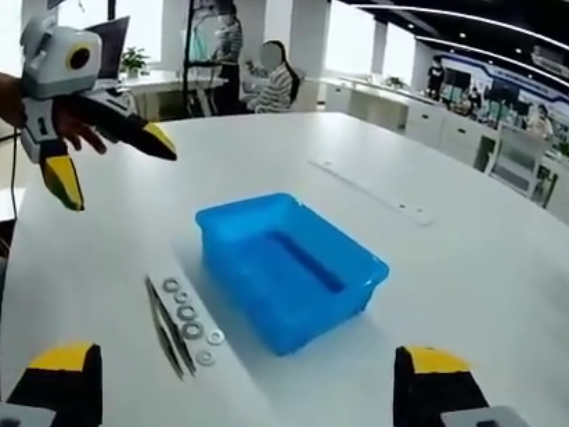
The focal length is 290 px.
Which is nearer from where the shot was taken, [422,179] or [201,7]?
[422,179]

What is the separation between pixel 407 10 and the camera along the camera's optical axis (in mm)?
4479

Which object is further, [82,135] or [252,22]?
[252,22]

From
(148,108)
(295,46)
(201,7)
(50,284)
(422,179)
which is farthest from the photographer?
(295,46)

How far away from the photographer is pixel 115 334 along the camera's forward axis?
20.4cm

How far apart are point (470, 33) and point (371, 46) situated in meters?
2.40

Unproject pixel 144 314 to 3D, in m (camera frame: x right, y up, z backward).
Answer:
(-0.124, -0.091, -0.231)

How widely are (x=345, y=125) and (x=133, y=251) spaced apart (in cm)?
92.5

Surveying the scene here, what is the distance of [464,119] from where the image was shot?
208.9 centimetres

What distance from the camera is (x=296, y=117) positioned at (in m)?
1.06

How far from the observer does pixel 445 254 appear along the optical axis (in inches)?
15.02

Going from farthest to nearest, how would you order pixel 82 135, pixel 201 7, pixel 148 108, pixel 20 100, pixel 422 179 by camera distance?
1. pixel 148 108
2. pixel 201 7
3. pixel 422 179
4. pixel 82 135
5. pixel 20 100

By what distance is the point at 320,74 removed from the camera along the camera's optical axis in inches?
170.53

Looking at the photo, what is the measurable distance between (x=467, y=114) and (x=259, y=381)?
544.7 centimetres

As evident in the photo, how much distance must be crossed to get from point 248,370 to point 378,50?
6.43 m

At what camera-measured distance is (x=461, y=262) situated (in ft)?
1.20

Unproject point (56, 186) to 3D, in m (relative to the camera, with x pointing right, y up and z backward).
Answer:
(-0.182, 0.023, -0.183)

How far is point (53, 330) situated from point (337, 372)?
25.1 cm

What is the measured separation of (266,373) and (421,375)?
15.0 centimetres

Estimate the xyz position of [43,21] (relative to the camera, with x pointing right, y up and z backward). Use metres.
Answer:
(-0.207, 0.177, -0.150)

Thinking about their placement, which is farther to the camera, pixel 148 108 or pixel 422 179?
pixel 148 108

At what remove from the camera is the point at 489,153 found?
2082mm

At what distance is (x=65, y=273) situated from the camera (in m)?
0.25
